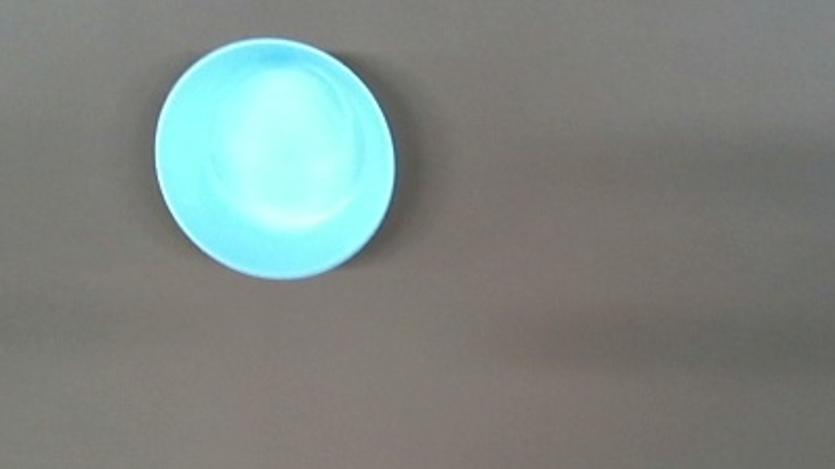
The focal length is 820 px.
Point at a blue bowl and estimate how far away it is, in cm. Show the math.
Location: (274, 156)
Opposite edges: (154, 158), (396, 158)
Apparent span = 396 - 154 = 242 px
Physical span ≈ 12.1 cm
Depth = focal length * physical span / apparent span = 820 * 12.1 / 242 = 41.0 cm
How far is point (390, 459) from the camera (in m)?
0.521
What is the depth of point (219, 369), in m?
0.501
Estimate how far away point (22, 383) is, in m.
0.510
